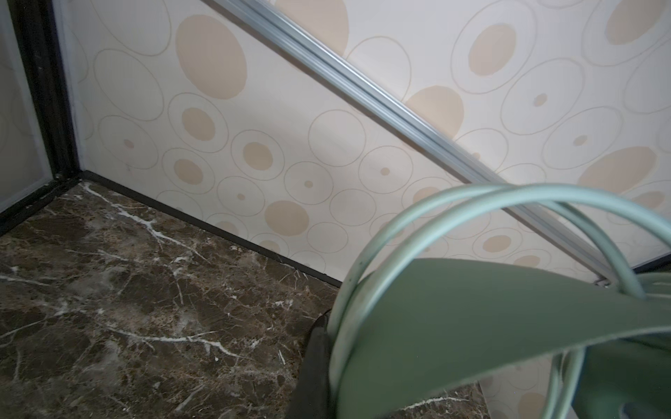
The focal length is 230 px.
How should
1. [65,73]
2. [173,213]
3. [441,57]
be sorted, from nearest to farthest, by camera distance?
1. [441,57]
2. [65,73]
3. [173,213]

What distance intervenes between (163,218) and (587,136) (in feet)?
2.605

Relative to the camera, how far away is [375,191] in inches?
19.34

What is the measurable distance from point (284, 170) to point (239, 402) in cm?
38.5

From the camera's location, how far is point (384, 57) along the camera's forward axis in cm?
33.6

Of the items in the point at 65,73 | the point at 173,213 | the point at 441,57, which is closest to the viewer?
the point at 441,57

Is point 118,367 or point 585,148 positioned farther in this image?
point 585,148

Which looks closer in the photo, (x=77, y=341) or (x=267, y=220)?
(x=77, y=341)

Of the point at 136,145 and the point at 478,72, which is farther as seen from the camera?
the point at 136,145

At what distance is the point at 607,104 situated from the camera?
1.148 ft

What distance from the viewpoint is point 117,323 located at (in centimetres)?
36.5

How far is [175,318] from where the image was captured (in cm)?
40.8

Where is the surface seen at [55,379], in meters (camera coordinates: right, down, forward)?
(-0.359, 0.206, 0.302)

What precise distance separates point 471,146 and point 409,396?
17.53 inches

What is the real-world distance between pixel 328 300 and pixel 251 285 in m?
0.195

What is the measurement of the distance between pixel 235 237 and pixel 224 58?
36.1cm

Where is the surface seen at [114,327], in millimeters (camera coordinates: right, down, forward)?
(-336, 170, 360)

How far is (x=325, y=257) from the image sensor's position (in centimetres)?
63.4

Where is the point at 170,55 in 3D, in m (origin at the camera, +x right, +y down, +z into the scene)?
(-0.247, -0.220, 0.356)

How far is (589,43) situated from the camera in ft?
1.007

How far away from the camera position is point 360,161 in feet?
1.470

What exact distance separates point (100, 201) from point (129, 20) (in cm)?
31.2

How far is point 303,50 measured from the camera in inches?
12.36
